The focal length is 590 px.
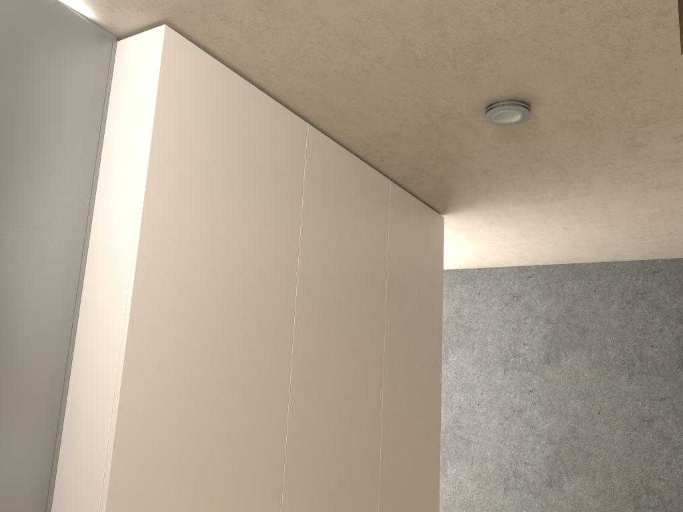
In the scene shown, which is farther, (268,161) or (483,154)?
(483,154)

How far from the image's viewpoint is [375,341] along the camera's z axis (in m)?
2.94

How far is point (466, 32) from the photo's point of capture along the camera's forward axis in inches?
72.3

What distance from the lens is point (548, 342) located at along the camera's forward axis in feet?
16.7

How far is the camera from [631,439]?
4.63m

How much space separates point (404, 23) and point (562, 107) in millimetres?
831

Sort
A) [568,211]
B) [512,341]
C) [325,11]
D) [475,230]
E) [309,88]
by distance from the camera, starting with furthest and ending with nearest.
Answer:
1. [512,341]
2. [475,230]
3. [568,211]
4. [309,88]
5. [325,11]

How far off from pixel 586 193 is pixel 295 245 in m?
1.82

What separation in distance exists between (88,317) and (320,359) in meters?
1.03

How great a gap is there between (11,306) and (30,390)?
0.24 metres

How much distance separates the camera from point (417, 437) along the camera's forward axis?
130 inches

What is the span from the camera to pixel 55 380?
1693 mm

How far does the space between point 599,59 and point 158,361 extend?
170 centimetres

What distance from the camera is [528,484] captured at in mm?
4952

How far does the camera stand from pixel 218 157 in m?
2.03

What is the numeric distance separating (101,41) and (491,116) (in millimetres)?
1431

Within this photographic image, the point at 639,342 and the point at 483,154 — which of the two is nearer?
the point at 483,154

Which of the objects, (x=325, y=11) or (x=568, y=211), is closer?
(x=325, y=11)

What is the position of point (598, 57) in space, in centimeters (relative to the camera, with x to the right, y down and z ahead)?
(84, -65, 194)

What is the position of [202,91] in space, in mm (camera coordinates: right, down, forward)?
(-465, -550, 1977)

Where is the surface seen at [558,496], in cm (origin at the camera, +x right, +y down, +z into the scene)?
(177, 196, 482)

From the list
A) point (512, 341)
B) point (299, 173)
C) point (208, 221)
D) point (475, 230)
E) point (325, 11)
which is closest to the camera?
point (325, 11)

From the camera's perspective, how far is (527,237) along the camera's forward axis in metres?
4.32
